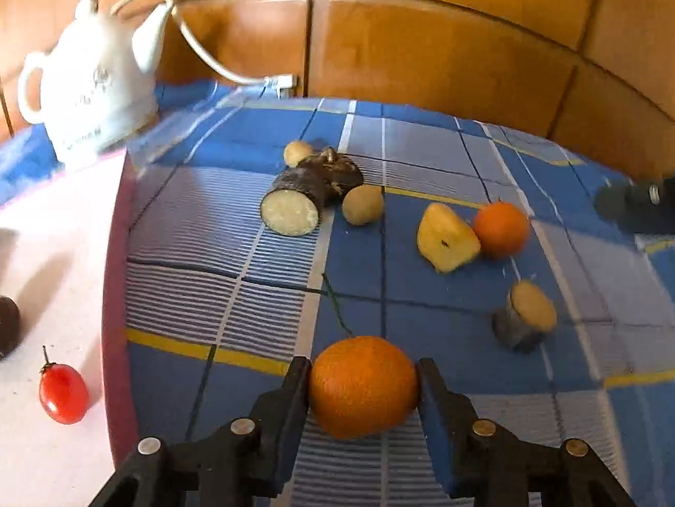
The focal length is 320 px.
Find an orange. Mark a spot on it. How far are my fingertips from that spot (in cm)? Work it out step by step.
Where the fingertips would meet: pixel (361, 365), depth ≈ 13.1 cm
Orange: pixel (362, 380), depth ≈ 9.4 cm
Ahead = object depth - fingertip depth = 9.4 - 13.1 = -3.7 cm
Right of the fingertips ≈ 0.1 cm
Down from the fingertips ≈ -0.5 cm
Distance = sqrt(ahead^2 + right^2 + down^2) = sqrt((-3.7)^2 + 0.1^2 + (-0.5)^2) = 3.7 cm
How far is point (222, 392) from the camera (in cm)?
12.0
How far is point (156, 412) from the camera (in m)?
0.107
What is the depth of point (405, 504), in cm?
10.0
